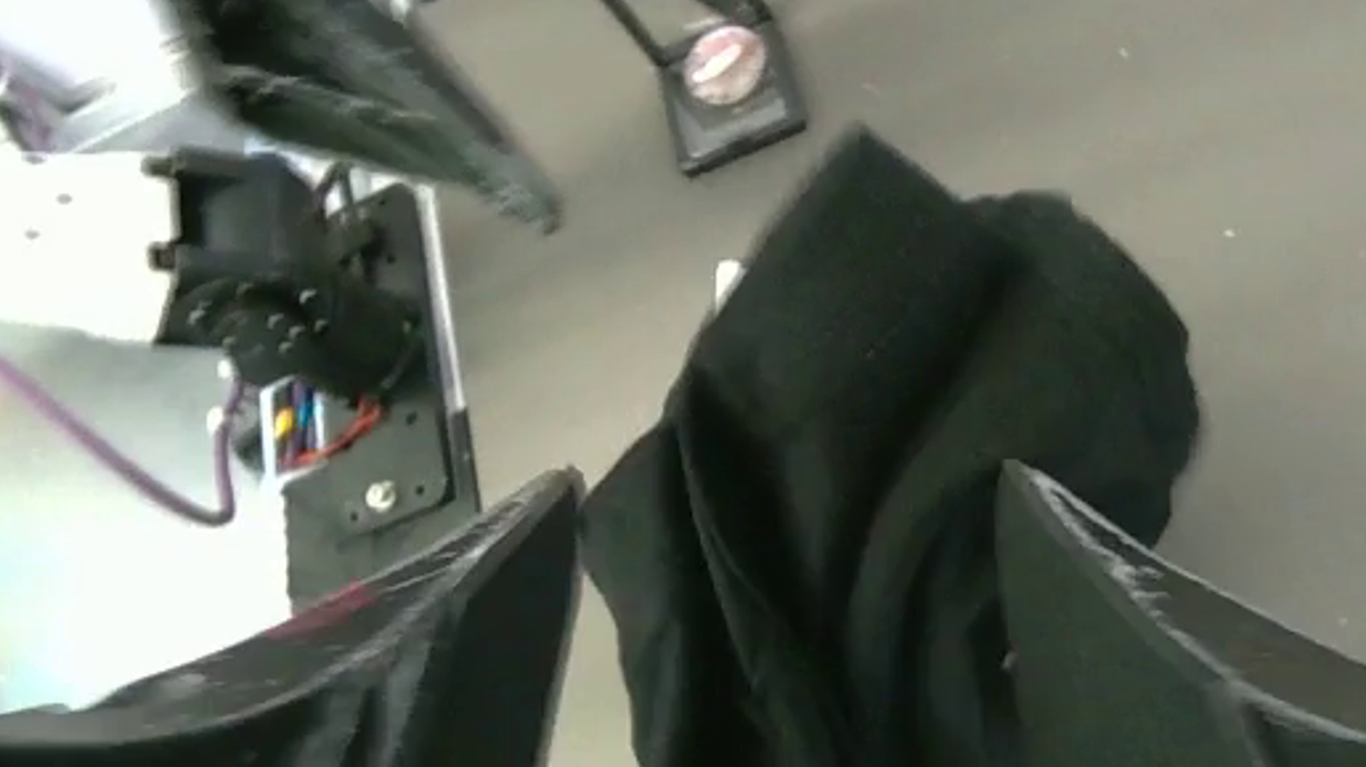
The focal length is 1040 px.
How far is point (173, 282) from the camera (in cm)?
42.9
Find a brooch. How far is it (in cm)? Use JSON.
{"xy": [725, 59], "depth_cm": 54.7}
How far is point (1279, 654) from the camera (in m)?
0.087
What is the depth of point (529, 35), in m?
0.621
